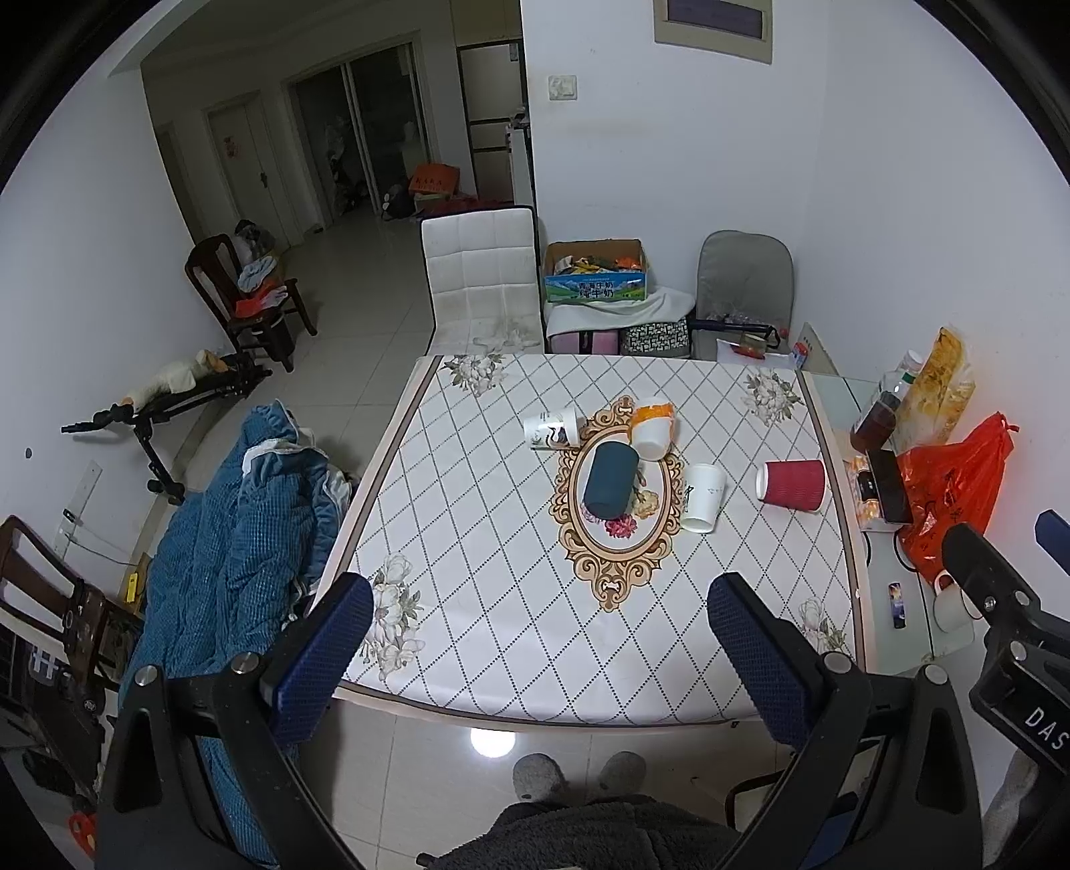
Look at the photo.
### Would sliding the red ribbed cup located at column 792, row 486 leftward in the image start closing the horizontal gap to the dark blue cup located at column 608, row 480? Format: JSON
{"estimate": "yes"}

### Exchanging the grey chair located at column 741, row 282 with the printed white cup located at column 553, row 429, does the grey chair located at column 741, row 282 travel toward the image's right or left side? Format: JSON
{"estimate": "left"}

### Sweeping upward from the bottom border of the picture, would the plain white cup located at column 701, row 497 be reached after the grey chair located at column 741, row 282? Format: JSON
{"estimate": "no"}

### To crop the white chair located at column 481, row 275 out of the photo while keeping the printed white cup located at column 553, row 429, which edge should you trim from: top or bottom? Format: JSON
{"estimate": "top"}

